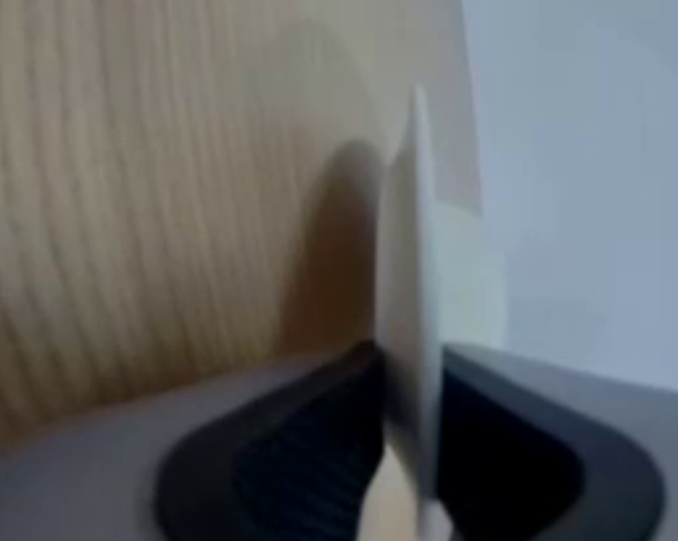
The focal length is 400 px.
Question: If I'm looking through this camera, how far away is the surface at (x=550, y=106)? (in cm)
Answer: In camera coordinates, the surface at (x=550, y=106) has a depth of 50.7 centimeters.

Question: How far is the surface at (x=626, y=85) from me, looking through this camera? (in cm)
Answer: From the viewpoint of this photo, the surface at (x=626, y=85) is 45.8 centimeters away.

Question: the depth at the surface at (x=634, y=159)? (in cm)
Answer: The estimated depth of the surface at (x=634, y=159) from the camera is 50.0 centimeters.

